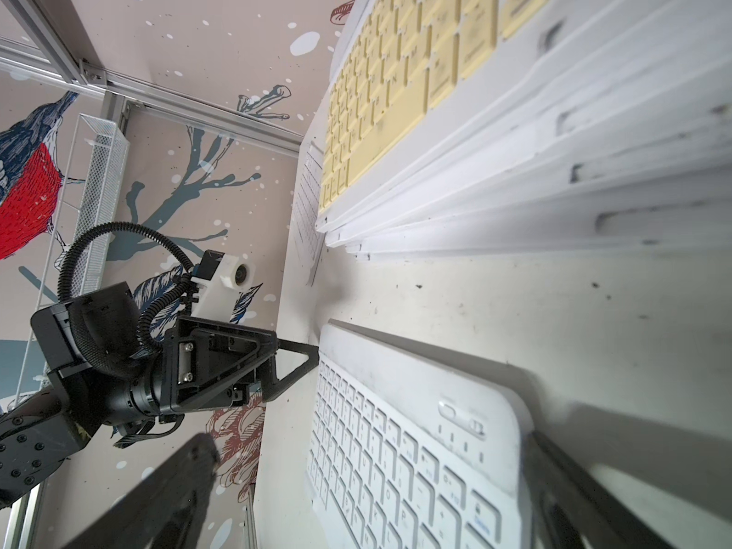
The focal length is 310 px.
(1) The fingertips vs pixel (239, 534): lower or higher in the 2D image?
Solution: In the 2D image, the fingertips appear higher than pixel (239, 534).
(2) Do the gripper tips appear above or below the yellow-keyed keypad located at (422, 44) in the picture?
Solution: In the picture, the gripper tips are below the yellow-keyed keypad located at (422, 44).
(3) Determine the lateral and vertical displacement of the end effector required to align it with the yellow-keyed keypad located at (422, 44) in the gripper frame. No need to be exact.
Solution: Shift 2 centimetres to the right and 11 centimetres up.
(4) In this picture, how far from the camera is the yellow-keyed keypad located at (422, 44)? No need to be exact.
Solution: I'd estimate 12 centimetres.
